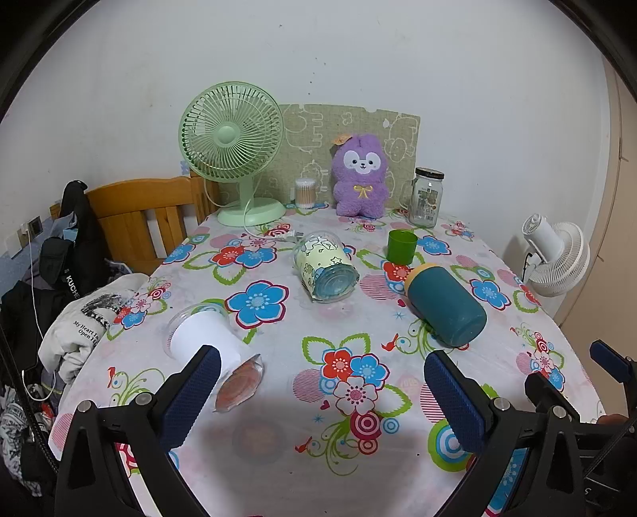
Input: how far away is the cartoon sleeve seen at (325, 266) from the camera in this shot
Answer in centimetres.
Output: 29.1 centimetres
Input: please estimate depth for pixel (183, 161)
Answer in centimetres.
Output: 59.7 centimetres
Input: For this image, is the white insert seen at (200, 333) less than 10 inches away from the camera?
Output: yes
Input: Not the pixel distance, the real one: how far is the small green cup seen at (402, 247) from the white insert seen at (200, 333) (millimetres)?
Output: 332 millimetres
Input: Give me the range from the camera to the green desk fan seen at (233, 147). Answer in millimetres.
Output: 404 millimetres
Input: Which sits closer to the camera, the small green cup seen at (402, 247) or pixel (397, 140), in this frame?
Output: the small green cup seen at (402, 247)
